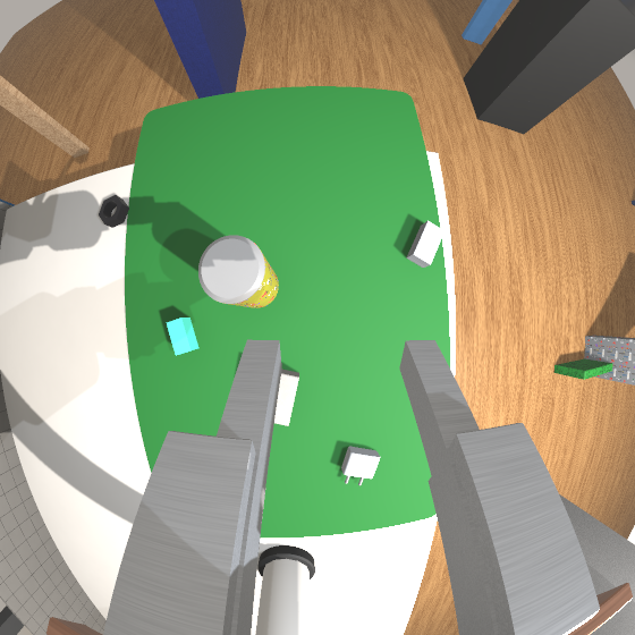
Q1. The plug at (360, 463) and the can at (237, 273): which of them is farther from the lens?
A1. The plug

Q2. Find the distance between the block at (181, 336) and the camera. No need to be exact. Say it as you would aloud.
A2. Thirty-one centimetres

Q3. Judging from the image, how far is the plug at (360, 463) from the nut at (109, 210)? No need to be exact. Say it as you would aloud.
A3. Forty-eight centimetres

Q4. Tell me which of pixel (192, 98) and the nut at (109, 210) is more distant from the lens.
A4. Pixel (192, 98)

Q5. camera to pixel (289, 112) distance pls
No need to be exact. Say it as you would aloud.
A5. Thirty-four centimetres

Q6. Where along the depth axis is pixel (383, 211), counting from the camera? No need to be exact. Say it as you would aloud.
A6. Thirty-five centimetres

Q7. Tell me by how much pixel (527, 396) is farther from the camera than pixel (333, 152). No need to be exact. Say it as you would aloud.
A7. Eighty-seven centimetres

